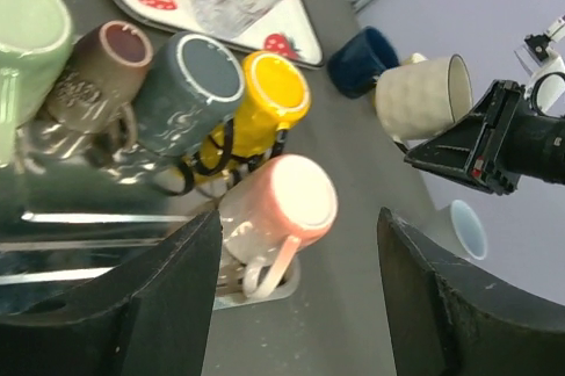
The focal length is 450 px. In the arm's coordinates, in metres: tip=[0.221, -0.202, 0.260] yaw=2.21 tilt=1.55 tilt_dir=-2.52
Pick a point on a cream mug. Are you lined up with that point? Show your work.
Cream mug: at (424, 96)
Spot straight below the gripper: (42, 363)
Error right in the image ≈ 0.230 m
Error up in the image ≈ 0.270 m
Image right, in the arm's axes = (cos(yaw), sin(yaw)) = (cos(2.21), sin(2.21)) = (-0.597, 0.803)
Image up, in the arm's axes = (-sin(yaw), cos(yaw)) = (-0.803, -0.597)
Move = error right × image right + error up × image up = 0.230 × (-0.597, 0.803) + 0.270 × (-0.803, -0.597) = (-0.354, 0.024) m
Goal = tip + move = (0.221, -0.202) + (-0.354, 0.024) = (-0.133, -0.178) m
Distance to move = √((-0.354)² + 0.024²) = 0.355 m
Lined up (within 0.02 m)? 0.355 ≥ 0.02, so no
